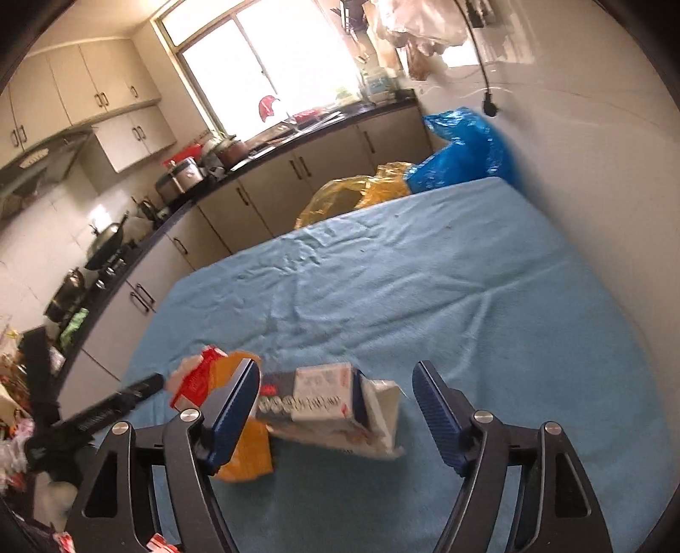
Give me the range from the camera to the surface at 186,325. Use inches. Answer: Approximately 14.8 in
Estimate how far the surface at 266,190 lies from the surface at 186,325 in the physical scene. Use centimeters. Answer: Approximately 119.2 cm
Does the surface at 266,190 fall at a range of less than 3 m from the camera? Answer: Yep
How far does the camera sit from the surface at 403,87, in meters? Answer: Approximately 1.076 m
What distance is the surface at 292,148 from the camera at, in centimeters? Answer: Approximately 121.0 cm
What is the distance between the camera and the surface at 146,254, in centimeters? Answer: Approximately 102.3 cm
